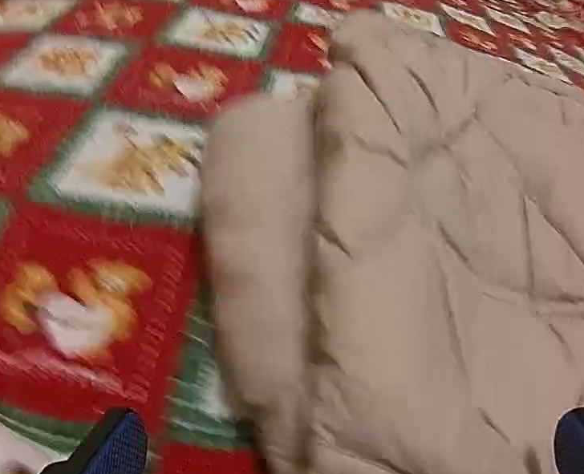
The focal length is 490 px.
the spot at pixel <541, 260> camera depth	0.153 m
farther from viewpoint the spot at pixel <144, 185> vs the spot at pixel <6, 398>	The spot at pixel <144, 185>
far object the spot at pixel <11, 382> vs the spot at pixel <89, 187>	The spot at pixel <89, 187>
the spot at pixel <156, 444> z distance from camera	0.125 m
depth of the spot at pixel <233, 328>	0.142 m
